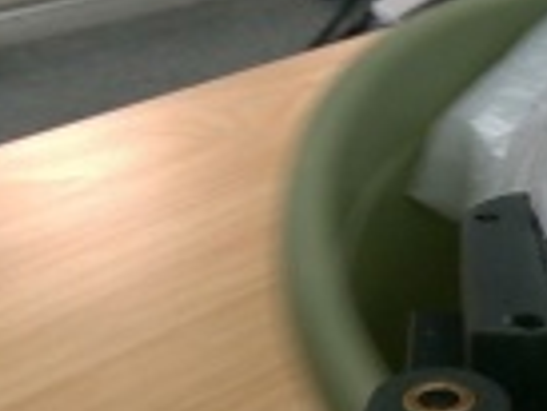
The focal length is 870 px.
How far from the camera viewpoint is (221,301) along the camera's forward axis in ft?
1.364

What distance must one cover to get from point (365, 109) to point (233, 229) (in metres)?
0.262

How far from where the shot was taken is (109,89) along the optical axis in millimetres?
1666

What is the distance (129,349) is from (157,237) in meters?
0.072

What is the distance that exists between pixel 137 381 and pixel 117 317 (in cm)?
3.8

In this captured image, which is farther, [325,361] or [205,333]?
[205,333]

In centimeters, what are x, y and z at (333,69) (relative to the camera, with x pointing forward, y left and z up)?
(56.6, -4.0, 8.5)

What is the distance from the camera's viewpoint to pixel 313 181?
170 millimetres

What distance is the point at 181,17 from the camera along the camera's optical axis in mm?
1850

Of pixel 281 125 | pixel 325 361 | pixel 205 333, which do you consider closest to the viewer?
pixel 325 361

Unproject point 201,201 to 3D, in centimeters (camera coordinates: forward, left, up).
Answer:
(47.0, 3.4, 0.1)

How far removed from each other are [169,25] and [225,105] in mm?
1339

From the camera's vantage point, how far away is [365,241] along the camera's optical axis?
20.7 cm

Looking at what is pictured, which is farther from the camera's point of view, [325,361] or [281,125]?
[281,125]

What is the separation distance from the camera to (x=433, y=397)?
3.07 inches

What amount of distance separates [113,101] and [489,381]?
1.596 meters

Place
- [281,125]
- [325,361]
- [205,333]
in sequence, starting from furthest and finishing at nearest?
[281,125] → [205,333] → [325,361]

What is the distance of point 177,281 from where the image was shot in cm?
42.6

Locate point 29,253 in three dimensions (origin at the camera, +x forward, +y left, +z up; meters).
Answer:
(0.442, 0.110, -0.024)

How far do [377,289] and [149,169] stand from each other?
290 mm

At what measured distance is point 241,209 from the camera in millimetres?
465

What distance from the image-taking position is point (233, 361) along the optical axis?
0.388 m
